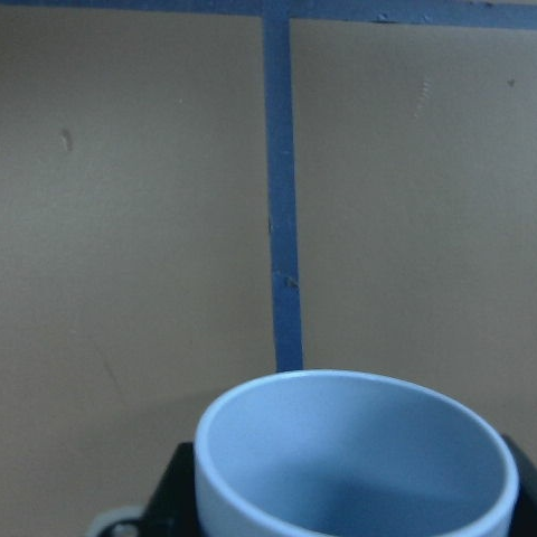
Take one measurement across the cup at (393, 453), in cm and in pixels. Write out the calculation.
Actual size ≈ 8.3 cm
Edge pixels: (196, 453), (509, 453)
Size in the image = 509 - 196 = 313 px
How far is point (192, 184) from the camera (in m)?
0.18
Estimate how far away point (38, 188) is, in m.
0.18
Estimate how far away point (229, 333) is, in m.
0.19
